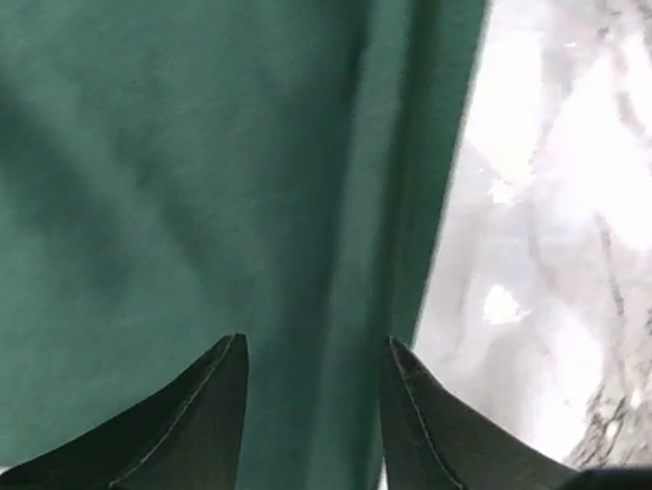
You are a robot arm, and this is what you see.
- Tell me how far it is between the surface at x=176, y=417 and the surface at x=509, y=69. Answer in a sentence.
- The surface at x=176, y=417 and the surface at x=509, y=69 are 4.7 inches apart.
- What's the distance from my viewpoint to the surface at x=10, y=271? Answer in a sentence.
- From where the picture was taken, the surface at x=10, y=271 is about 7.1 inches away.
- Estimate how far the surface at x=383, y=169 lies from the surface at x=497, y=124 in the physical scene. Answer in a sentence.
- Measured in 3D, the distance from the surface at x=497, y=124 to the surface at x=383, y=169 is 1.3 inches.
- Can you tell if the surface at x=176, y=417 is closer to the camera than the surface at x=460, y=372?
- Yes.
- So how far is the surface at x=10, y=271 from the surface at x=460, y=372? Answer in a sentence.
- The surface at x=10, y=271 and the surface at x=460, y=372 sit about 5.1 inches from each other.
